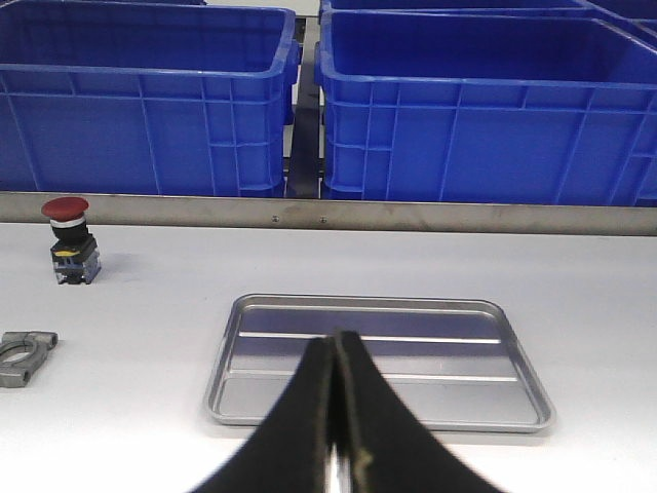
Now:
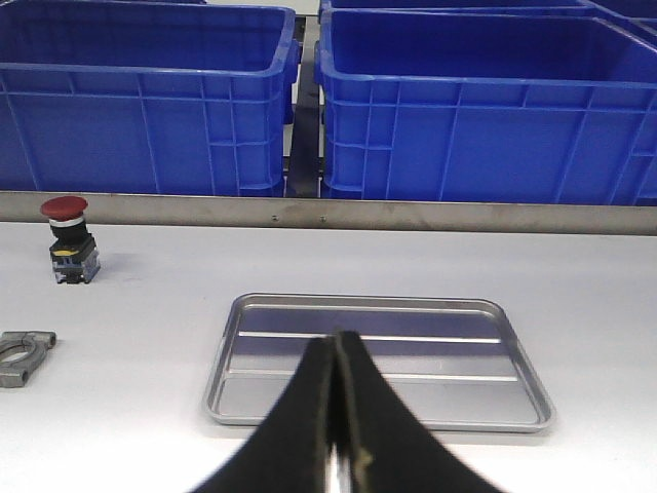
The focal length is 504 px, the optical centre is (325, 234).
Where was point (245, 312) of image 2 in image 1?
[246, 313]
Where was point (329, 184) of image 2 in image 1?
[329, 185]
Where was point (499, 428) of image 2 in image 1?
[499, 429]
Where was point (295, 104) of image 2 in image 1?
[295, 104]
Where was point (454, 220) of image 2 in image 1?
[454, 220]
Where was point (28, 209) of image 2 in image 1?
[29, 209]
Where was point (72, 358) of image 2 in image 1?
[73, 359]
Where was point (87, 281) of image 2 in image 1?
[88, 282]
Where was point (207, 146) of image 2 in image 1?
[208, 147]
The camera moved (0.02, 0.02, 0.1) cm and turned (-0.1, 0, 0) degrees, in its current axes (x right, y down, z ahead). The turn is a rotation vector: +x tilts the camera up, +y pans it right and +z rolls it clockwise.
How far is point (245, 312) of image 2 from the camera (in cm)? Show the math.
Match in image 1: (246, 313)
Lens distortion: small
With the camera's turn undone = (246, 313) rotated by (0.1, 0, 0) degrees = (246, 312)
Parallax in x = 246 − 245 = 1 px, too small to triangulate
Depth by eye ≈ 44.3 cm
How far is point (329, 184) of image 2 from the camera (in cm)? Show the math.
Match in image 1: (329, 185)
Lens distortion: small
With the camera's turn undone = (329, 185) rotated by (0.1, 0, 0) degrees = (329, 184)
Parallax in x = 329 − 329 = 0 px, too small to triangulate
Depth by eye ≈ 59.8 cm
